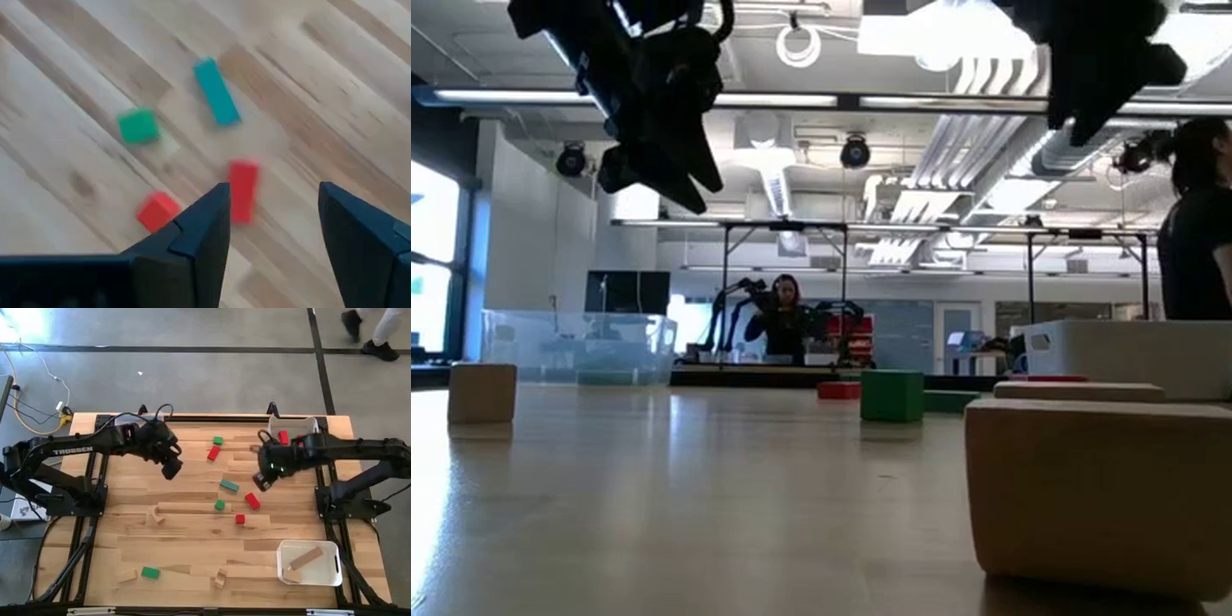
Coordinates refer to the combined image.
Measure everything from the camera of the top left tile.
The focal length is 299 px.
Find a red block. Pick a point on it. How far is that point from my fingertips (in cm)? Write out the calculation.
Where the fingertips would meet: pixel (279, 193), depth ≈ 10.9 cm
Red block: pixel (244, 191), depth ≈ 31.1 cm
Ahead = object depth - fingertip depth = 31.1 - 10.9 = 20.2 cm
Right of the fingertips ≈ -1.7 cm
Down from the fingertips ≈ 3.2 cm
Distance = sqrt(ahead^2 + right^2 + down^2) = sqrt(20.2^2 + (-1.7)^2 + 3.2^2) = 20.5 cm
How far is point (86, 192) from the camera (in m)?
0.334
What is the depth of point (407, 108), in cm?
31.3
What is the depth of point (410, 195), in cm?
31.0
